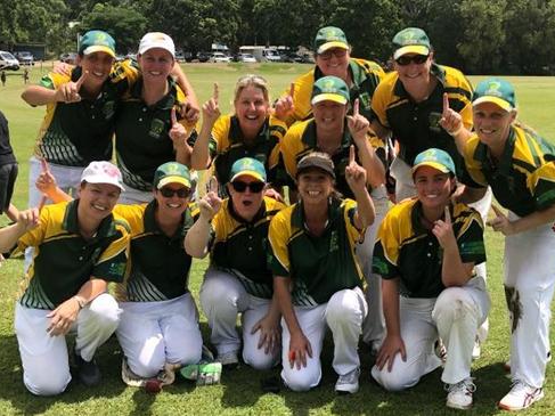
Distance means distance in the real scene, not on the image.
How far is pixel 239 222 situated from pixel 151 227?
74cm

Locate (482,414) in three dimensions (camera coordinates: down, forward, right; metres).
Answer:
(1.47, 4.72, 1.46)

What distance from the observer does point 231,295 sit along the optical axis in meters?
5.70

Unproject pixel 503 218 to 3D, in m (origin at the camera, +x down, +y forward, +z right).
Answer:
(0.07, 4.74, 1.62)

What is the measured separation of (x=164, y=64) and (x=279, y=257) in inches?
82.7

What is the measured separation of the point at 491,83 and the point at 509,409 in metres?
2.32

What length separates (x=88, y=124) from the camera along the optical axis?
638 cm

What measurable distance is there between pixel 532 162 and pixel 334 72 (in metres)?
2.23

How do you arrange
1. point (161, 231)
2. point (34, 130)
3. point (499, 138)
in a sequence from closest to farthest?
point (499, 138) → point (161, 231) → point (34, 130)

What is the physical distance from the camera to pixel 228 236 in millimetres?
5725

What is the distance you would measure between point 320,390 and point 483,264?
1.79 m

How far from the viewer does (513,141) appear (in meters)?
4.62

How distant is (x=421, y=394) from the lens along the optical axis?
16.7 ft

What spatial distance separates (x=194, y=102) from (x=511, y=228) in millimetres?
3249

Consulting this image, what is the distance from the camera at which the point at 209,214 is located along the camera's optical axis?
5.07 meters

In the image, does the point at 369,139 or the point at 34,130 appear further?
the point at 34,130

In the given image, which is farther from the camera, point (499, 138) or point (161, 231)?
point (161, 231)

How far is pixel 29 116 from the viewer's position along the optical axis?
27.6 meters

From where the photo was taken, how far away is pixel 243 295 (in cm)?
585

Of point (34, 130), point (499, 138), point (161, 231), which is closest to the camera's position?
point (499, 138)

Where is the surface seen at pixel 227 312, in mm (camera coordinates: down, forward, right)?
(899, 5733, -430)

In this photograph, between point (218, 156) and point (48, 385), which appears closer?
point (48, 385)

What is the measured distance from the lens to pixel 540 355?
4.86m
